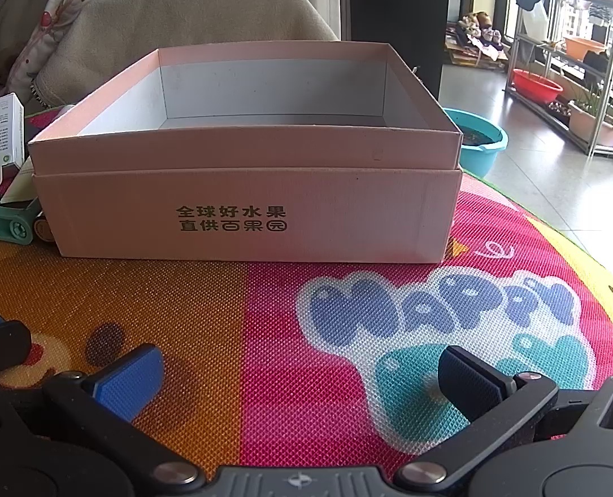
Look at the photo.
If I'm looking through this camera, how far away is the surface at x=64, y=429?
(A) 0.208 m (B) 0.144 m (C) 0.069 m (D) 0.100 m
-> C
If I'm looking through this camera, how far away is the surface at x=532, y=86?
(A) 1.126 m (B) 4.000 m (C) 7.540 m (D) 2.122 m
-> D
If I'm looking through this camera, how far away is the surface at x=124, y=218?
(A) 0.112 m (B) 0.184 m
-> B
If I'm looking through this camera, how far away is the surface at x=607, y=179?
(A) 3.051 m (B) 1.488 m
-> B
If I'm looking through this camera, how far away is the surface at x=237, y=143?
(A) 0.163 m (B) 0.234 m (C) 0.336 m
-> A
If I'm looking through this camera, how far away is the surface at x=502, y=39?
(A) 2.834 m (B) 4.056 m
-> A
